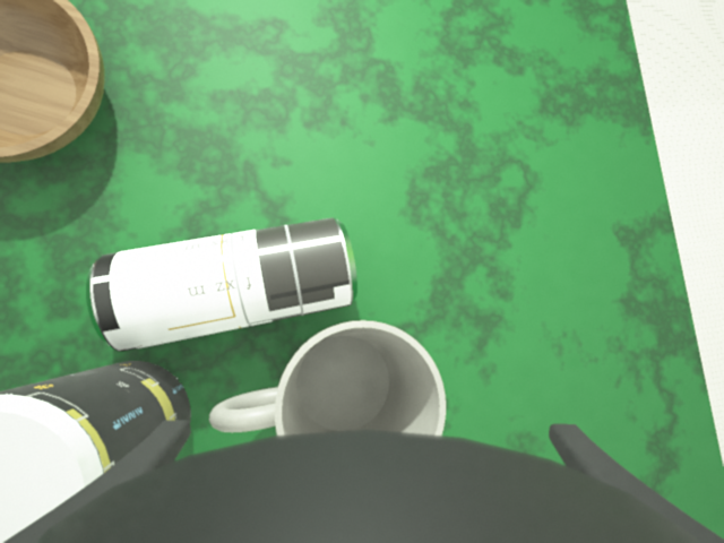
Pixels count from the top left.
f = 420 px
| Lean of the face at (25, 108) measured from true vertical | 90 deg |
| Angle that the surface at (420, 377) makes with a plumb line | 4 deg |
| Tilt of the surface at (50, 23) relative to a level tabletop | 50 deg |
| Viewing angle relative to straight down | 11 deg |
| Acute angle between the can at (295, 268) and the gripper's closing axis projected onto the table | 12 deg |
